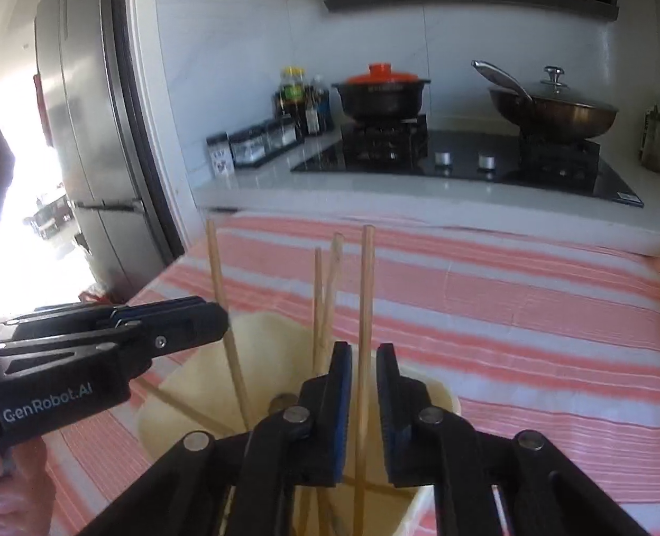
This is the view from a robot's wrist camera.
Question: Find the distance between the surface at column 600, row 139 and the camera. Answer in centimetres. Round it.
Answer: Roughly 68cm.

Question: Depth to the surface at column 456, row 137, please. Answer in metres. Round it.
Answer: It's 0.79m away.

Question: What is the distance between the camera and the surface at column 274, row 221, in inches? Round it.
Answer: It's roughly 25in from the lens.

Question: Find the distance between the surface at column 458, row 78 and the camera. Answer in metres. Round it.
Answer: About 0.82m from the camera.

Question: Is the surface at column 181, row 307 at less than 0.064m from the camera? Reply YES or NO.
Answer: NO

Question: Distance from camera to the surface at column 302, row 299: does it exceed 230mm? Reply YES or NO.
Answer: YES

